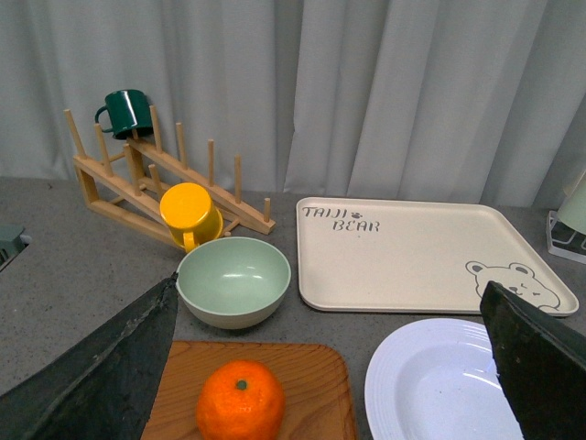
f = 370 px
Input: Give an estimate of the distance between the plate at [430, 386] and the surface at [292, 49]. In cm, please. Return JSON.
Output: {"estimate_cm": 52.8}
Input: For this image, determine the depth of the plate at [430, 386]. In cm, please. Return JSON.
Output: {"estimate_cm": 38.6}
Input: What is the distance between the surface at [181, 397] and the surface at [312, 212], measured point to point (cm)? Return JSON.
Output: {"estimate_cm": 40.0}
